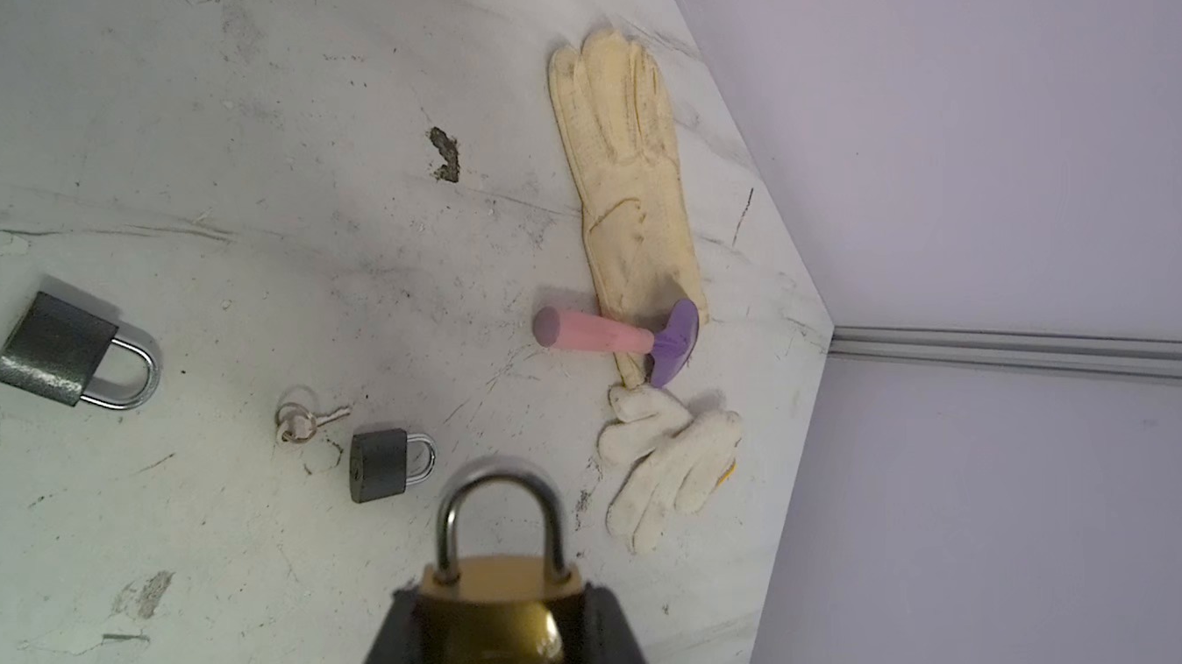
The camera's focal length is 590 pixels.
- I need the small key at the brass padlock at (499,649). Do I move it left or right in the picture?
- right
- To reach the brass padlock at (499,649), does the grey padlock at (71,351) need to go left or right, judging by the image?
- right
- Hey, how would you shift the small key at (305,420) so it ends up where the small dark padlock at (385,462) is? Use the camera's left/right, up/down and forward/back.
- right 3.6 centimetres / down 2.4 centimetres / forward 1.7 centimetres
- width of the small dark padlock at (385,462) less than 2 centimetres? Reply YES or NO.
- NO
